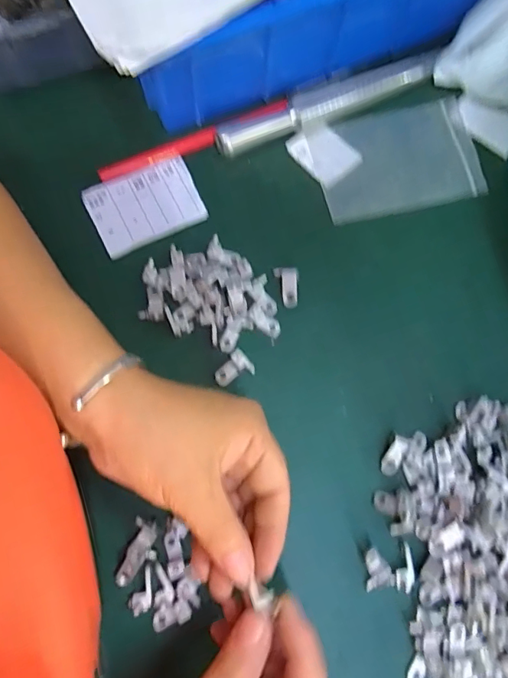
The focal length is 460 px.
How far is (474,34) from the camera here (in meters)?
0.337

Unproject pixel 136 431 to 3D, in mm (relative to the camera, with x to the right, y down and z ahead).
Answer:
(-53, 42, 210)

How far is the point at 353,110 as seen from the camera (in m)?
0.351

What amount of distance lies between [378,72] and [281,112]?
83 millimetres

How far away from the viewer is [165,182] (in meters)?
0.340

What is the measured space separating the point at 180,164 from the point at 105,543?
0.862 ft

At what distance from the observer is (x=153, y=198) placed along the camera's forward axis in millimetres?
339

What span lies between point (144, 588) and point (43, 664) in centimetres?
9.0

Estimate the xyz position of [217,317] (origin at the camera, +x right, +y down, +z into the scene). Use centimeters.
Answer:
(-2.4, -1.4, 31.0)

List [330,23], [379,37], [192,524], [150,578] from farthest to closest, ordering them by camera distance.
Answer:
[379,37], [330,23], [150,578], [192,524]

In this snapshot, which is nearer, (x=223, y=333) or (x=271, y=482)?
(x=271, y=482)

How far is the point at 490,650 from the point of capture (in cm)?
26.6

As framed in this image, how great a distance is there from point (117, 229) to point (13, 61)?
14.0 cm

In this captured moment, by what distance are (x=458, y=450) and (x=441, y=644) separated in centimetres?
11.0

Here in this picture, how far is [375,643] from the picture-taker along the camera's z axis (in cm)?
27.8

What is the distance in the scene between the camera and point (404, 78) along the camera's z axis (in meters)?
0.358

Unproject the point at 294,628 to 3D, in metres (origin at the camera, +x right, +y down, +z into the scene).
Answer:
(0.019, 0.132, 0.210)

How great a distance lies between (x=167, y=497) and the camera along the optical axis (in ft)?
0.690

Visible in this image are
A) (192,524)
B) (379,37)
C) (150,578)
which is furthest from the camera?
(379,37)

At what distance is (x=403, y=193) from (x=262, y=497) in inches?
9.66

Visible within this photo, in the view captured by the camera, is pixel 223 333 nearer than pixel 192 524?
No

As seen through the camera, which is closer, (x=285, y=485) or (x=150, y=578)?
(x=285, y=485)

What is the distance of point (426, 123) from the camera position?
36.0 cm
